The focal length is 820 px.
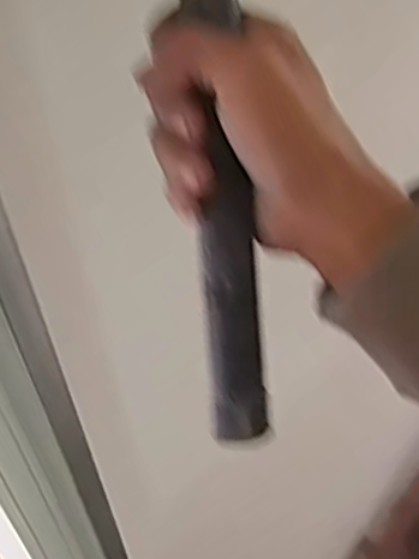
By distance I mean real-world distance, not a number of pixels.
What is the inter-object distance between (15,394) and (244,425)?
0.278 meters

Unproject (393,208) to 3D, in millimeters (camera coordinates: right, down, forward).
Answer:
(79, -30, 355)

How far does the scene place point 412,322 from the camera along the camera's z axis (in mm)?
362

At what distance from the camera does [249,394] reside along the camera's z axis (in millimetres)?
381

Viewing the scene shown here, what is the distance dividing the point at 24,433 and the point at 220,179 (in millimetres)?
361

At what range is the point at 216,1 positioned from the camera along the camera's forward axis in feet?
1.193

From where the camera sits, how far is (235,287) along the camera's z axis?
37.7 cm

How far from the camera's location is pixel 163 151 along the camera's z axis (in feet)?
1.220

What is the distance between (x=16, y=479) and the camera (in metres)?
0.665

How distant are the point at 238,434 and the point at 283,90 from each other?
15.5 cm

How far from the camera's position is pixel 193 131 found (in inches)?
14.12

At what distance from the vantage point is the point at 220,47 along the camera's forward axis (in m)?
0.344

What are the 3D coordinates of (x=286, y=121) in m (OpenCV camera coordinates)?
(0.032, -0.066, 0.345)

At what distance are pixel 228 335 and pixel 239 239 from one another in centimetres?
4.4

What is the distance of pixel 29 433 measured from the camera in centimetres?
64.9

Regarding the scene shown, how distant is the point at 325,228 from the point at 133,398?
0.412 m

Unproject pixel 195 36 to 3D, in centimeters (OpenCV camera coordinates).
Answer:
(-0.6, -10.3, 35.1)
